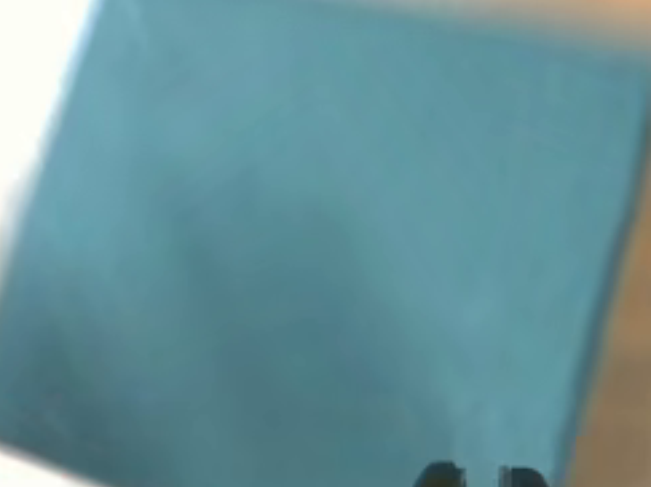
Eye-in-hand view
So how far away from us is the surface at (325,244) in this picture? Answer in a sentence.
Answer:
I'd estimate 0.288 m.
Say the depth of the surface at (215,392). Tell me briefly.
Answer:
Roughly 0.294 m from the viewpoint.
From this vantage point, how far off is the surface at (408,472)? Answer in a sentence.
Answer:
The surface at (408,472) sits about 0.269 m away.
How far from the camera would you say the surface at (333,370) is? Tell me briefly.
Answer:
Looks like 0.281 m.
